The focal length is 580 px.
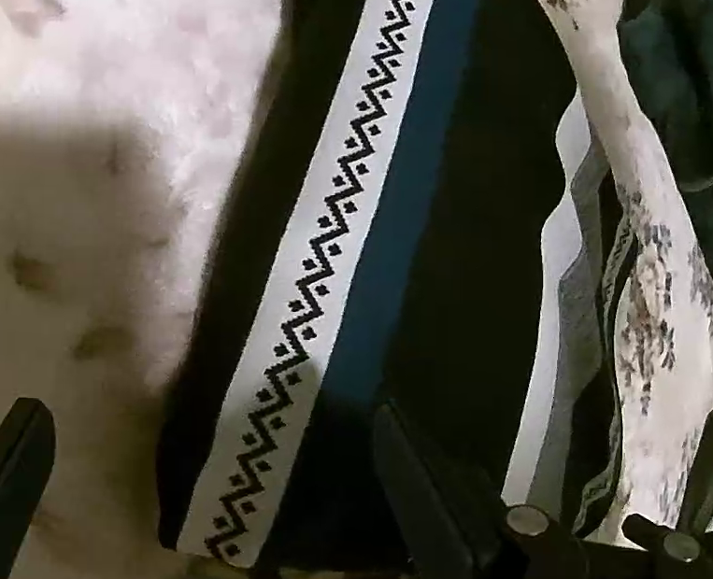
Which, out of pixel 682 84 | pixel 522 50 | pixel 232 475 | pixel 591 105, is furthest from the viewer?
pixel 682 84

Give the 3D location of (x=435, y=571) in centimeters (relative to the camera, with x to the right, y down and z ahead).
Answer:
(1.5, 4.6, 8.6)

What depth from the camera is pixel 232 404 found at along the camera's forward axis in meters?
0.15

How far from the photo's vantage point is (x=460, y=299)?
0.595ft

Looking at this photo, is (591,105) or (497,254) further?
(591,105)

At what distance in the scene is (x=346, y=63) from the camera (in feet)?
0.57

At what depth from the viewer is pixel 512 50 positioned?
0.21 metres

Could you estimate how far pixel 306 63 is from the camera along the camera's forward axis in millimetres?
178

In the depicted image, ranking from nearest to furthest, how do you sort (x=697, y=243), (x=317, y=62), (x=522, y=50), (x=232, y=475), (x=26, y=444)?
(x=26, y=444), (x=232, y=475), (x=317, y=62), (x=522, y=50), (x=697, y=243)

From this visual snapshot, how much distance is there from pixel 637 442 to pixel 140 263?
498mm

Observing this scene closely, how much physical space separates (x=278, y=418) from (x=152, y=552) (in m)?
0.06

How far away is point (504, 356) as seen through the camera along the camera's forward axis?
0.20m

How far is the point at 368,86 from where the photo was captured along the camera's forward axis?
17.3cm

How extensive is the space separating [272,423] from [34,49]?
0.413ft

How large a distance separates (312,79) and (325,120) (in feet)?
0.06

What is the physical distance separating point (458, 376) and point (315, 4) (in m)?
0.14

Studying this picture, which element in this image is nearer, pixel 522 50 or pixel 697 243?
pixel 522 50

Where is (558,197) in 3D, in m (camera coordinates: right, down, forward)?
(0.086, -0.036, 0.226)

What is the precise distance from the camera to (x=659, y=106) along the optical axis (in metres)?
0.56

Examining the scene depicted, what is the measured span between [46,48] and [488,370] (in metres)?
0.17

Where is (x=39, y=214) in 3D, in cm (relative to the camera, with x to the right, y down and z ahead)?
(-8.4, -2.0, 13.4)

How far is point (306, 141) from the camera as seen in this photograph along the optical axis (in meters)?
0.17

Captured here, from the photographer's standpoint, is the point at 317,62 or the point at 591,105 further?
the point at 591,105
